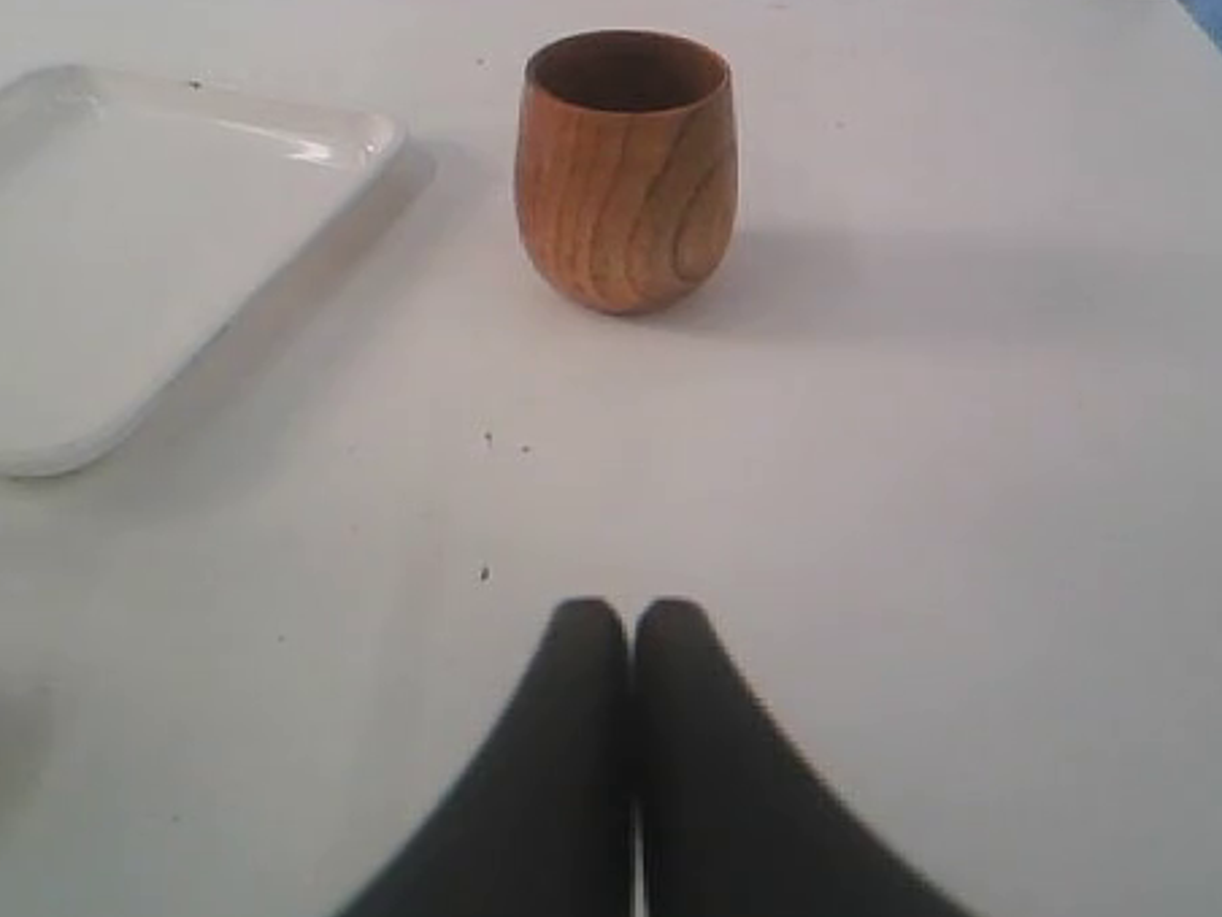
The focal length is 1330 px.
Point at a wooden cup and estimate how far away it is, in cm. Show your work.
Position in the image: (625, 171)
Edge pixels: (627, 31), (627, 315)
Size in pixels = 315 − 31 = 284 px
Real size ≈ 9.7 cm
Distance = focal length × real size ÷ size in pixels = 1330 × 9.7 ÷ 284 = 45.4 cm
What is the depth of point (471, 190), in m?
0.534
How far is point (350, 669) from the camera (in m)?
0.329
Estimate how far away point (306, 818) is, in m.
0.295
